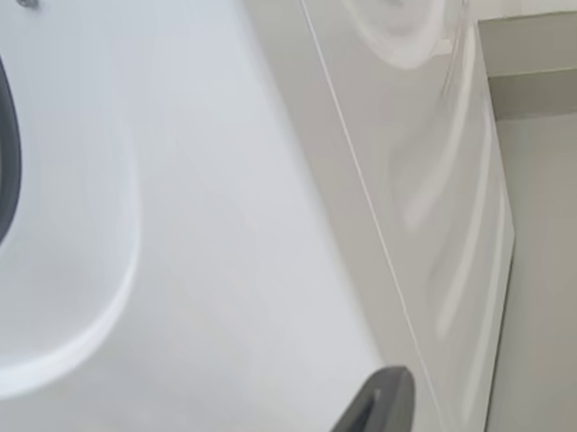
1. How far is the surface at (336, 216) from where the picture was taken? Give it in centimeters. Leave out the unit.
35.7
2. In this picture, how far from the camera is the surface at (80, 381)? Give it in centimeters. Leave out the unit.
47.6
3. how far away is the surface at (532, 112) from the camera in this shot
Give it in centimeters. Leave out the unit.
103.6
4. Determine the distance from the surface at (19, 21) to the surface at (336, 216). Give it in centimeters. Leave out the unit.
15.6
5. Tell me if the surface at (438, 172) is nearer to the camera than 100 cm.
Yes
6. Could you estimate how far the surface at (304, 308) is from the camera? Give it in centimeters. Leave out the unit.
38.3
